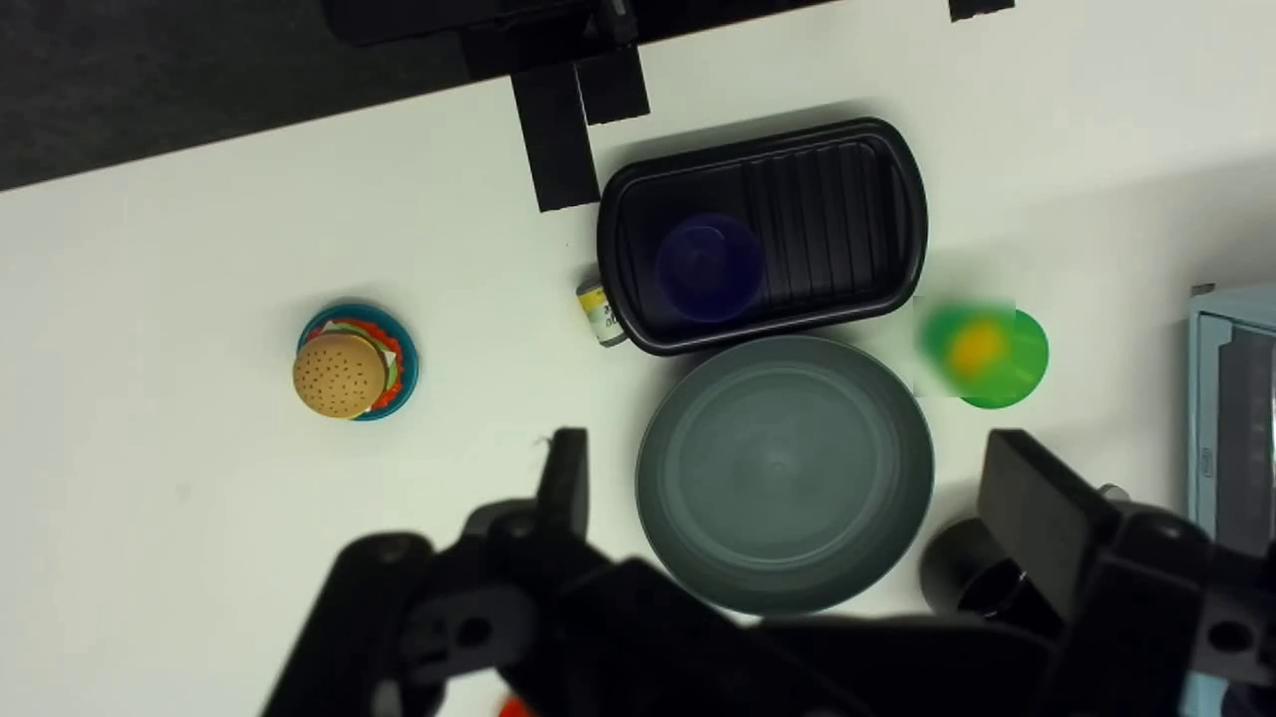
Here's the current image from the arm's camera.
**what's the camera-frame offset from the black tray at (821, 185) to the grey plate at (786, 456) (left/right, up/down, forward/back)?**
Left by 17 mm / down by 224 mm / forward by 58 mm.

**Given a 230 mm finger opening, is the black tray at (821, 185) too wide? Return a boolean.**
False

